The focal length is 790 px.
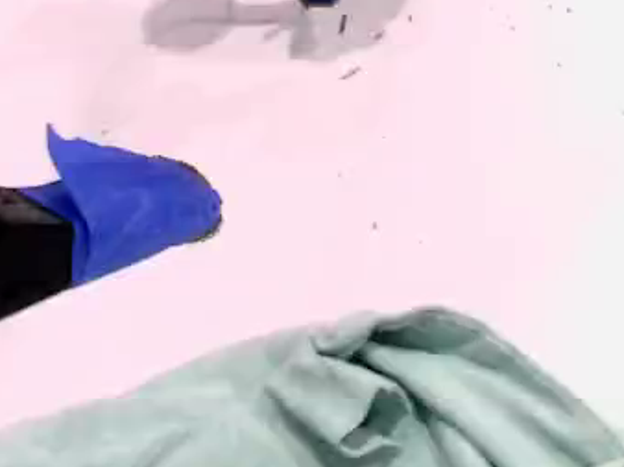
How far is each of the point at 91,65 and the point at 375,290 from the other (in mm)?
194

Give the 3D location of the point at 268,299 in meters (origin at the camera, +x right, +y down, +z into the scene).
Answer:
(-0.015, 0.025, 0.274)

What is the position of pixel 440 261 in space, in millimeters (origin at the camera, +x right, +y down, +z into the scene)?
(42, 10, 262)

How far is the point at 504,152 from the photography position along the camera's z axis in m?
0.279

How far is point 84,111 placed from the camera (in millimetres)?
351

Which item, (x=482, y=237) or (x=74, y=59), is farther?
(x=74, y=59)

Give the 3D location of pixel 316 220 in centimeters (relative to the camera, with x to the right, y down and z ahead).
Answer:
(0.2, -0.5, 28.6)

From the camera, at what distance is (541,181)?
26.8cm

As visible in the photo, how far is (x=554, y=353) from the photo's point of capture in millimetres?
236

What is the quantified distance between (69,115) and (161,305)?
0.401 ft

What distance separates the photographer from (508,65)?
29.8 cm

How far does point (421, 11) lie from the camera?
1.073 feet

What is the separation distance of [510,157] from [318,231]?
7.3 cm

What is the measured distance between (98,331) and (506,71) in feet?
0.603

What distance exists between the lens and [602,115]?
27.5 centimetres

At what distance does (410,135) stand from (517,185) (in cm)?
4.6

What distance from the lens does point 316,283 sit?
272 mm

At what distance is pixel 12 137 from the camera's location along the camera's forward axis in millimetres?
351

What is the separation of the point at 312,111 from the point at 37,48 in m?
0.155
